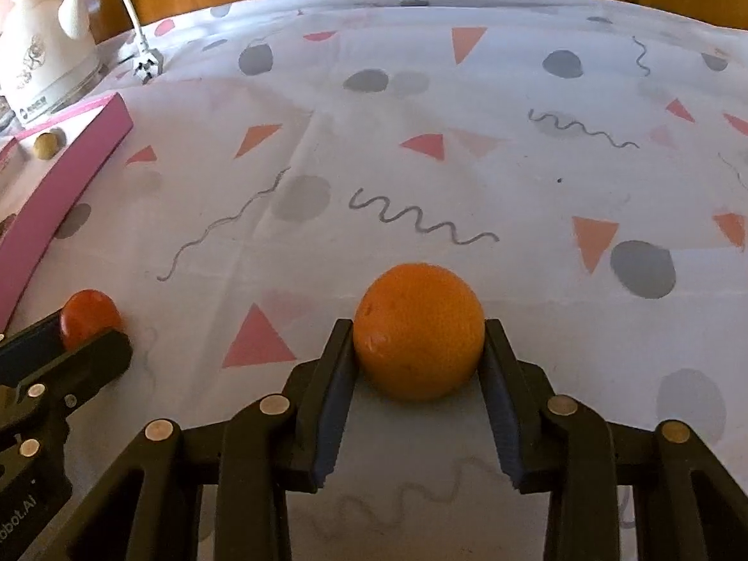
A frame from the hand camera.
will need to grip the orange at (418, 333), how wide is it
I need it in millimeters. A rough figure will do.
approx. 36 millimeters
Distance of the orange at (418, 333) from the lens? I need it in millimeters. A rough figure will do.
approx. 97 millimeters
